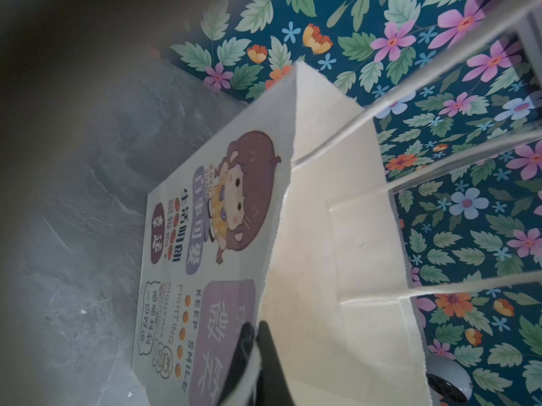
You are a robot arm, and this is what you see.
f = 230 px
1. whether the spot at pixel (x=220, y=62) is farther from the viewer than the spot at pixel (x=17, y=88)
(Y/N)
Y
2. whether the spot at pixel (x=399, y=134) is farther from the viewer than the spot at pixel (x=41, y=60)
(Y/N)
Y
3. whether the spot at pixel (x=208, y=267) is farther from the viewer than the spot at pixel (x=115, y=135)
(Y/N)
N
